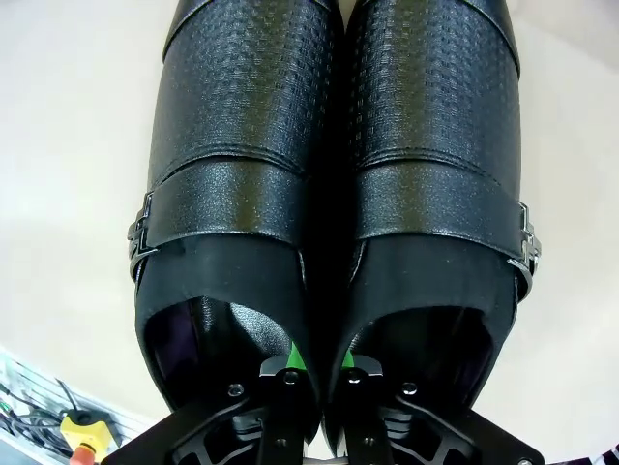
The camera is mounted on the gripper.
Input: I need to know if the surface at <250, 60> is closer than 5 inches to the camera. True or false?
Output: true
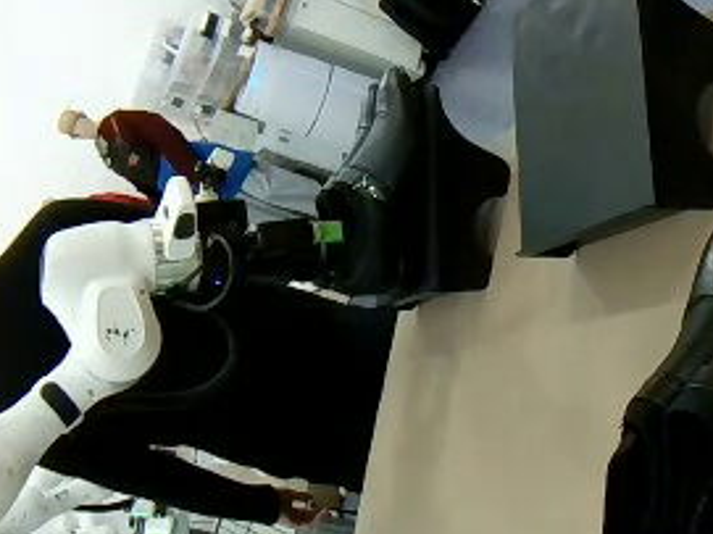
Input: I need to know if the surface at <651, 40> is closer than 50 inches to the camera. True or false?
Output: true
